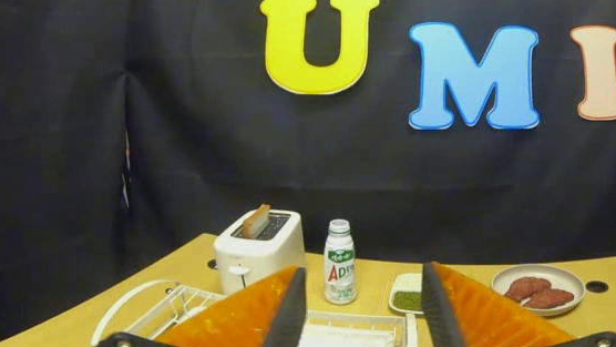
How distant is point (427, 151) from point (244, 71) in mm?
520

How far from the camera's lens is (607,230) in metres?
0.718

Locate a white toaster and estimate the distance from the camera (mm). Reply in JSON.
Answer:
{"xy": [258, 246], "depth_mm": 571}

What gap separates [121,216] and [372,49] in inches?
36.75

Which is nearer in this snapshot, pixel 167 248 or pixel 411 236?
pixel 411 236

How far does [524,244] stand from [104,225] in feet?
3.866

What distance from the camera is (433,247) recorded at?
2.823 ft

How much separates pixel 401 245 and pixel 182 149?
2.178 ft

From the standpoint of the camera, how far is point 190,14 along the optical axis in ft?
2.976

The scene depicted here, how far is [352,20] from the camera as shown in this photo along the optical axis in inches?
32.32

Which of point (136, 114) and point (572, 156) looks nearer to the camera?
point (572, 156)

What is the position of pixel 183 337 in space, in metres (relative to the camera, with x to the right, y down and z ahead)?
(-0.036, 0.052, 0.087)

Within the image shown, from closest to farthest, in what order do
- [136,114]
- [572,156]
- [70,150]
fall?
[572,156] → [70,150] → [136,114]

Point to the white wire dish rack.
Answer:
(155,302)

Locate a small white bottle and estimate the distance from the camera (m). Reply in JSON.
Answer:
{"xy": [340, 263], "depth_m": 0.590}

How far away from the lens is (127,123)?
1.015 meters

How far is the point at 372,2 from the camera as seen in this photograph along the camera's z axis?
80.0cm

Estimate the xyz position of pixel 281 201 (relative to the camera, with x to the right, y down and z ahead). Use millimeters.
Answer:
(-69, 84, 949)

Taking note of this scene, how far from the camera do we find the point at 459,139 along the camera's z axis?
2.633 ft

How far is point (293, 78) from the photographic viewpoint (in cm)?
88.4
